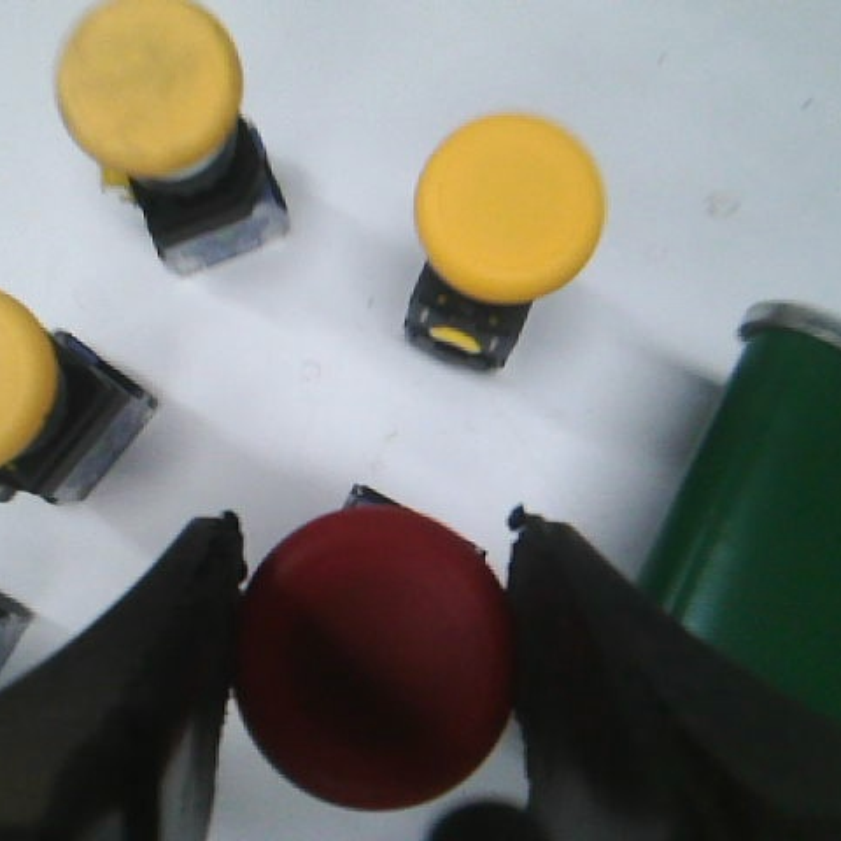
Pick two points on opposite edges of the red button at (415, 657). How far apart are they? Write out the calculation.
Physical size ≈ 3.6 cm
Edges: (239, 657), (512, 657)
Size in the image = 512 - 239 = 273 px
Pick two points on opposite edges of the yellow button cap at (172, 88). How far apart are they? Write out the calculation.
Physical size ≈ 3.7 cm
Edges: (58, 88), (240, 88)
Size in the image = 240 - 58 = 182 px
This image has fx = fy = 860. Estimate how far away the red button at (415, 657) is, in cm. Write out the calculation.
Depth = focal length × physical size / size in the image = 860 × 3.6 / 273 = 11.3 cm
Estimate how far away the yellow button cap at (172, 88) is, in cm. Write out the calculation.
Depth = focal length × physical size / size in the image = 860 × 3.7 / 182 = 17.5 cm
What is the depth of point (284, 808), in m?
0.23
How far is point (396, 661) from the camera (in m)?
0.11
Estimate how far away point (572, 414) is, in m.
0.24
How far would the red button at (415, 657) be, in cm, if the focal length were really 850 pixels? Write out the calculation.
Depth = focal length × physical size / size in the image = 850 × 3.6 / 273 = 11.2 cm
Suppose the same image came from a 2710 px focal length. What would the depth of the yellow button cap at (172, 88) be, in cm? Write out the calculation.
Depth = focal length × physical size / size in the image = 2710 × 3.7 / 182 = 55.1 cm
